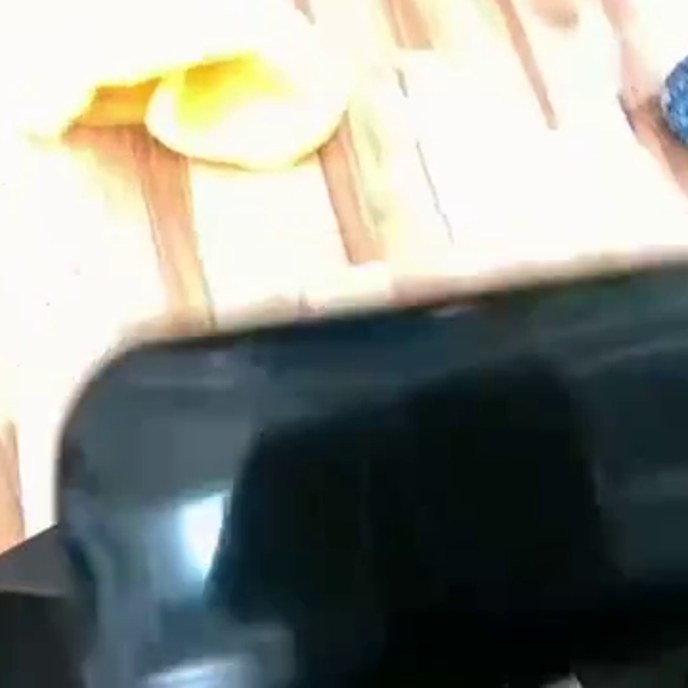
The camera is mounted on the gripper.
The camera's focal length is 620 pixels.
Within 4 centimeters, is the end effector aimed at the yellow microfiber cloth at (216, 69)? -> No.
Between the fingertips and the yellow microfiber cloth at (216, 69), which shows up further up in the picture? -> The yellow microfiber cloth at (216, 69).
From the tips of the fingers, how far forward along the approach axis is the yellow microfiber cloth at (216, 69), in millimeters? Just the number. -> 250
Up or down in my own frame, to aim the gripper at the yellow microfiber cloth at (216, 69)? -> up
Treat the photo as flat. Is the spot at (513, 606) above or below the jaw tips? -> Below.
